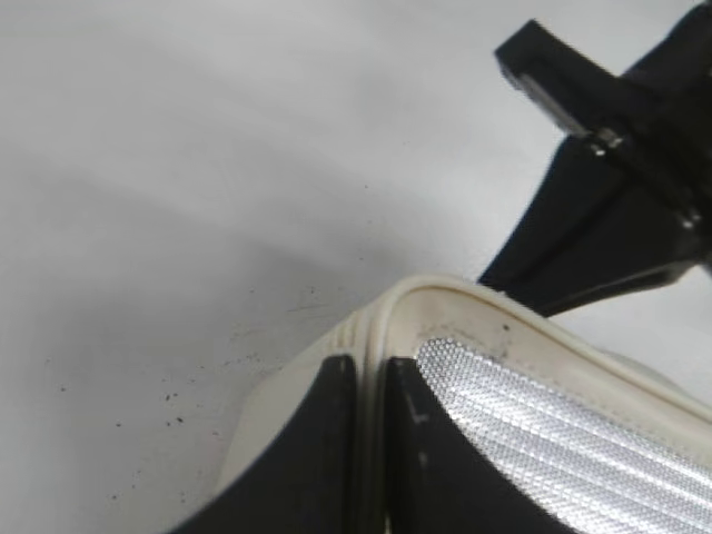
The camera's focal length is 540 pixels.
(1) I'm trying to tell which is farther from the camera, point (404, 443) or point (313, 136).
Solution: Point (313, 136) sits farther back.
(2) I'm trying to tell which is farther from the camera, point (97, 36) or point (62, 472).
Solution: Point (97, 36) sits farther back.
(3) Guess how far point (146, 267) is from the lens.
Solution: Point (146, 267) sits about 19.5 centimetres away.
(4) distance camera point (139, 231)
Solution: It's 19.7 centimetres away.
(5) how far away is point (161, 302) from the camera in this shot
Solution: Maybe 19.4 centimetres.
